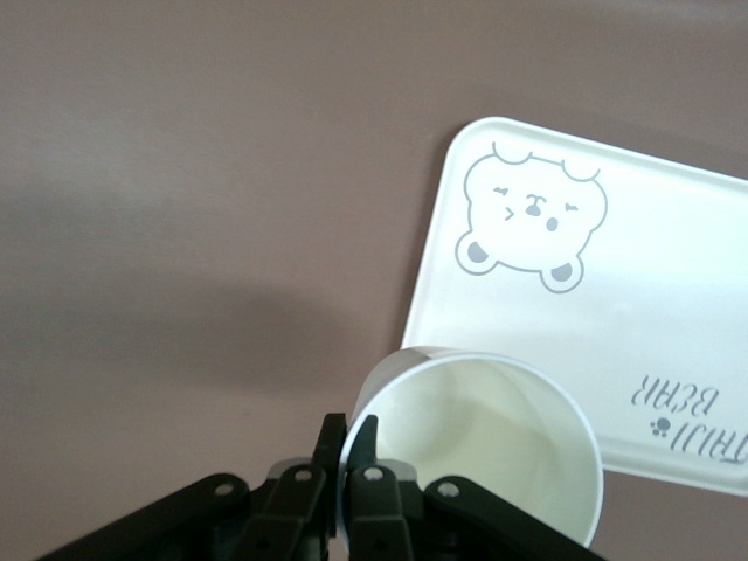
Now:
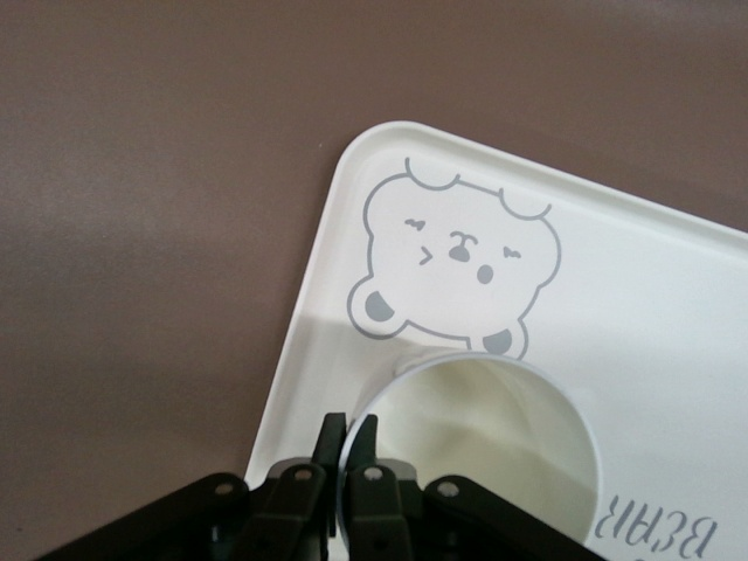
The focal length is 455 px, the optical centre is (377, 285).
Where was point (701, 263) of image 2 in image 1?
[714, 205]
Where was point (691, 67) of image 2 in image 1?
[712, 49]
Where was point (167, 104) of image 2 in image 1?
[318, 115]
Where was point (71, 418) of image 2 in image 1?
[274, 341]
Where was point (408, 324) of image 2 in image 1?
[498, 263]
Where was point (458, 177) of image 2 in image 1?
[531, 153]
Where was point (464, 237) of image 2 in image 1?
[536, 198]
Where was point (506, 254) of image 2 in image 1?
[567, 208]
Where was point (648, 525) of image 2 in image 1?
[669, 394]
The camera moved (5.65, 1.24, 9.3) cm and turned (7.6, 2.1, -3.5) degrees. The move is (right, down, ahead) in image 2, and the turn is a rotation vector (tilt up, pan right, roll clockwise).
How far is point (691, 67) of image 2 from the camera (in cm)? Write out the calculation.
Match in image 1: (712, 49)
Lens distortion: small
With the camera's turn undone = (712, 49) rotated by (-7.6, -2.1, 3.5) degrees = (681, 144)
Parallax in y = 144 − 67 = 77 px
Pixels from centre = 144 − 285 = -141 px
Depth = (focal length × move down − pixels from centre × move ahead) ÷ parallax = (455 × 1.24 − (-141) × 9.3) ÷ 77 = (564.2 − (-1311.3)) ÷ 77 = 1875.5 ÷ 77 = 24.4 cm
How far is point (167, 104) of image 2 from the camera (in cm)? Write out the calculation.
Match in image 1: (318, 115)
Lens distortion: small
With the camera's turn undone = (318, 115) rotated by (-7.6, -2.1, 3.5) degrees = (312, 177)
Parallax in x = 312 − 167 = 145 px
Pixels from centre = 312 − 377 = -65 px
Depth = (focal length × move right − pixels from centre × move ahead) ÷ parallax = (455 × 5.65 − (-65) × 9.3) ÷ 145 = (2570.75 − (-604.5)) ÷ 145 = 3175.25 ÷ 145 = 21.9 cm
